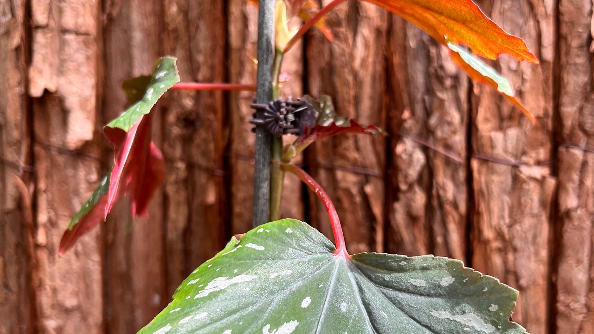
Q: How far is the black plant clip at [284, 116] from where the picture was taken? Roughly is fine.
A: About 23 centimetres.
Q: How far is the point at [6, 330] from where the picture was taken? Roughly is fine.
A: About 35 centimetres.
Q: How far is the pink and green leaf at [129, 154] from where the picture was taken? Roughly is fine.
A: About 26 centimetres.
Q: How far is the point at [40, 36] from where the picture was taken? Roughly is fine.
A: About 34 centimetres.
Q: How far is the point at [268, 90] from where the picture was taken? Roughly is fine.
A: About 23 centimetres.
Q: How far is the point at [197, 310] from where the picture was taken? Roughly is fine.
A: About 20 centimetres.
